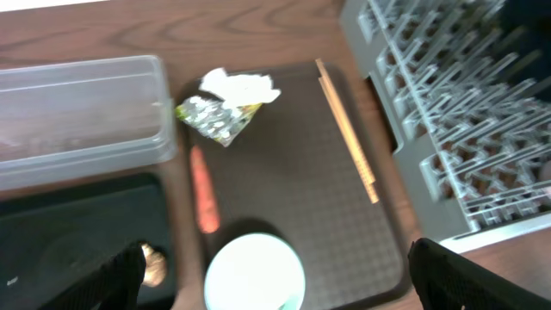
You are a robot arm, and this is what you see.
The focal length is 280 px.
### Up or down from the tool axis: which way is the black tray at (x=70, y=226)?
For pointing at the black tray at (x=70, y=226), the required vertical shift in gripper coordinates is down.

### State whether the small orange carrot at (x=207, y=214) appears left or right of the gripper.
Left, that's it.

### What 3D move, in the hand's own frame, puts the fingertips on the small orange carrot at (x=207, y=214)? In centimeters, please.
Shift 9.5 cm left, 16.9 cm down and 23.7 cm forward.

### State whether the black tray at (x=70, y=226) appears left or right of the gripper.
Left, that's it.

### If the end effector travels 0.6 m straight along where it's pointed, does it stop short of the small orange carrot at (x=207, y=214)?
No.

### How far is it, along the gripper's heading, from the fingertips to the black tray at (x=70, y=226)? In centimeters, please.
Still 23.0 cm.

